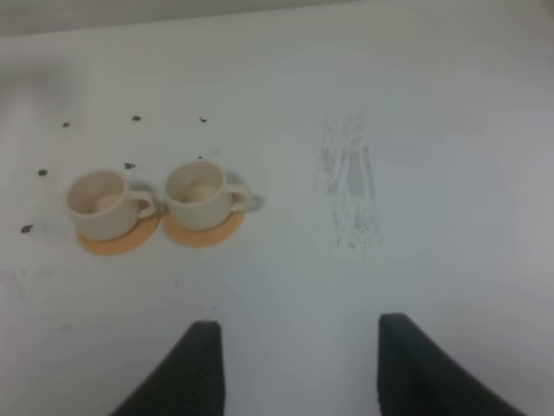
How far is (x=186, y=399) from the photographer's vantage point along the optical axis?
0.281 ft

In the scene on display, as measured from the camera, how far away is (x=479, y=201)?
0.32 meters

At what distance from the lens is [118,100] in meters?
0.43

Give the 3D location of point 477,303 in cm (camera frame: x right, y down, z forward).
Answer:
(10.3, 4.7, 26.8)

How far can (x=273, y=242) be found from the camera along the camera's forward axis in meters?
0.31

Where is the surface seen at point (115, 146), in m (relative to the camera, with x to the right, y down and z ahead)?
(-0.119, -0.048, 0.389)

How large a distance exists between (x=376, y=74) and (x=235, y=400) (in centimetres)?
28.1

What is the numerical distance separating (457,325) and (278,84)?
243mm

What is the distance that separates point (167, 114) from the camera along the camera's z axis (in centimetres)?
41.0

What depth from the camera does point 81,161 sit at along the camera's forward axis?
381 mm

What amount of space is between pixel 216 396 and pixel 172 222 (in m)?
0.23

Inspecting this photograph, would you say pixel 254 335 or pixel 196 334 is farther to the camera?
pixel 254 335

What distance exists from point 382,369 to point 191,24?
46.2 centimetres

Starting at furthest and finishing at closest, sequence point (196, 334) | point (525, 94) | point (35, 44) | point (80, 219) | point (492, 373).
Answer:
point (35, 44), point (525, 94), point (80, 219), point (492, 373), point (196, 334)

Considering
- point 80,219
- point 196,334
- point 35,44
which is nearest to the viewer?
point 196,334

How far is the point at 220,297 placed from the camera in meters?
0.29

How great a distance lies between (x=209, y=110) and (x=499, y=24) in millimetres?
259

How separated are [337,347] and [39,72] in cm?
37.6

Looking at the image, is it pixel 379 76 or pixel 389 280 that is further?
pixel 379 76

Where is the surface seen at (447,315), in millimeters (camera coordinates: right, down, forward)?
(87, 52, 266)

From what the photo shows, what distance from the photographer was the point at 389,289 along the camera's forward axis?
27.9 centimetres

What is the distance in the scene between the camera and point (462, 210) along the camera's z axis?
12.30 inches

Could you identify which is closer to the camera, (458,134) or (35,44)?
(458,134)
